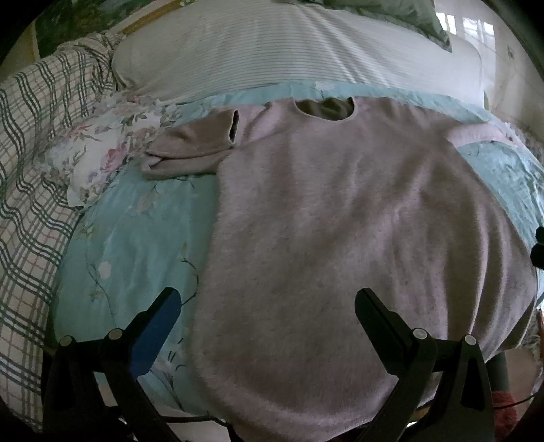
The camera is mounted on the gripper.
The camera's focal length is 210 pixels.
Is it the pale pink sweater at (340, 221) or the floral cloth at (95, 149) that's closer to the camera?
the pale pink sweater
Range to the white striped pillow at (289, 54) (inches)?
about 17.8 inches
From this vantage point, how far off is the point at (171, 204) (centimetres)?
about 29.2 centimetres
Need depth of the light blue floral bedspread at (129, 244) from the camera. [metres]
about 0.249 metres
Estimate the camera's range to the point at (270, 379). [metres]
about 0.133 metres
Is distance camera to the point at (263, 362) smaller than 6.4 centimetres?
no
